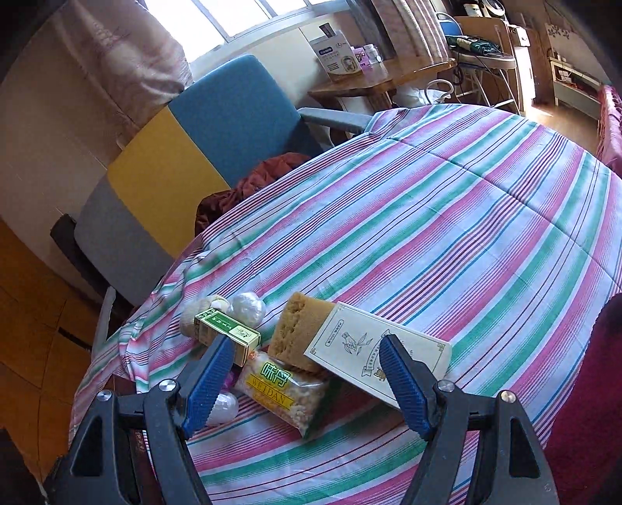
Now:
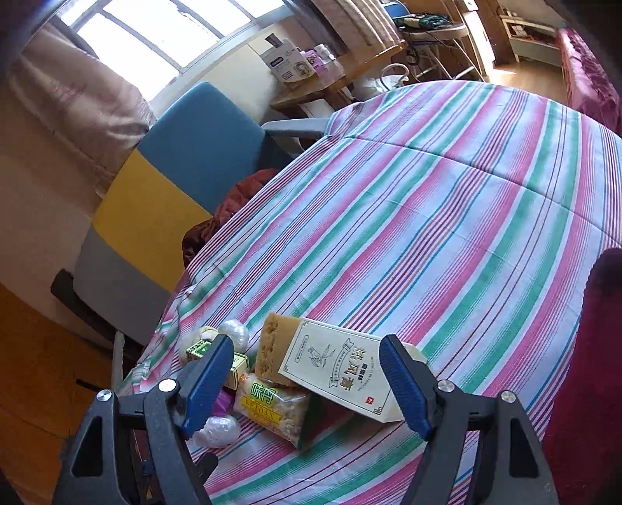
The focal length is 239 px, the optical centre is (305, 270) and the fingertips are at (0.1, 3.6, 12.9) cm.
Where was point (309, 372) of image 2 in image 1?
[340, 358]
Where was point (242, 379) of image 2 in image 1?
[252, 357]
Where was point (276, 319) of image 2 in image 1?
[302, 299]
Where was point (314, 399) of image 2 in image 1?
[332, 388]
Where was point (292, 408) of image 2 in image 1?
[306, 394]
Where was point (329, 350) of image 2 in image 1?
[365, 338]
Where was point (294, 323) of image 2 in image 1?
[325, 306]
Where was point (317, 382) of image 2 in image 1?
[348, 369]
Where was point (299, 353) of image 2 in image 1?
[331, 337]
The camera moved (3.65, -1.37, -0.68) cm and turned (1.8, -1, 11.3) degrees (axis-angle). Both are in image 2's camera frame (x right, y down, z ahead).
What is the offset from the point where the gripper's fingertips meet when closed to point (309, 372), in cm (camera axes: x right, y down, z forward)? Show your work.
In image 1: (340, 358)
Lens distortion: small
With the camera's turn undone = (340, 358) rotated by (-1.8, 1, -11.3) degrees = (362, 358)
Disparity in x = 362 − 309 = 53 px
Pixels from centre = 362 − 305 = 57 px
Depth = (focal length × move right − pixels from centre × move ahead) / disparity = (239 × 3.65 − 57 × (-0.68)) / 53 = (872.35 − (-38.76)) / 53 = 911.11 / 53 = 17.2 cm
Right of the camera ≈ 0.3 cm
Down from the camera ≈ 7.8 cm
Offset = (right, down, depth) − fingertips = (0.3, 7.8, 17.2) − (0.1, 3.6, 12.9) = (0.2, 4.2, 4.3) cm
Between the fingers? no
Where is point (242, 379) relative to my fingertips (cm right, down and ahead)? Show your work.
In image 1: (252, 357)
Lens distortion: too large to triangulate
Depth by eye ≈ 23.1 cm
Right of the camera ≈ -6.8 cm
Down from the camera ≈ 11.7 cm
Offset = (right, down, depth) − fingertips = (-6.8, 11.7, 23.1) − (0.1, 3.6, 12.9) = (-6.9, 8.1, 10.2) cm
Between the fingers? no
